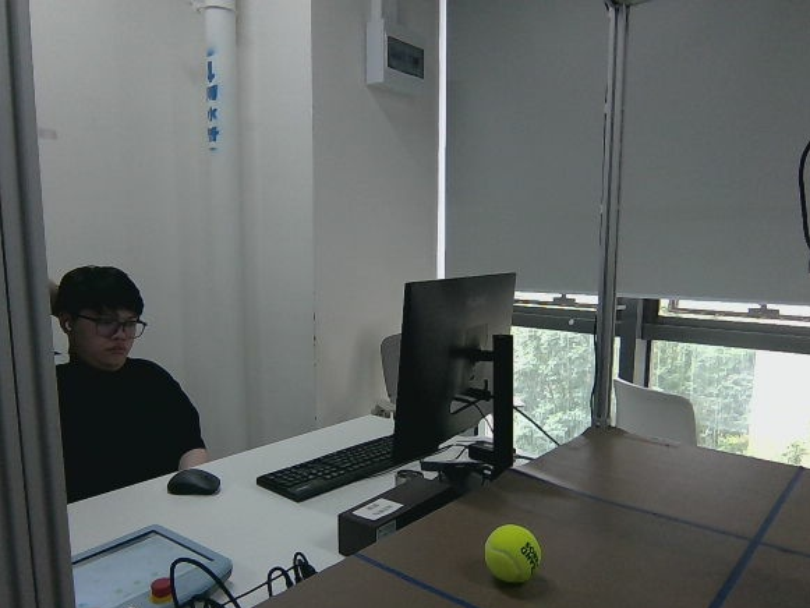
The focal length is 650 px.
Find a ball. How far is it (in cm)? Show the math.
Location: (512, 551)
Edges: (513, 525), (513, 582)
Apparent size = 582 - 525 = 57 px
True size ≈ 6.6 cm
Depth = focal length × true size / apparent size = 650 × 6.6 / 57 = 75.3 cm
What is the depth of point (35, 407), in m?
0.512
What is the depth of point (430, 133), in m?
2.957
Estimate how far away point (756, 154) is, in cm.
231.8
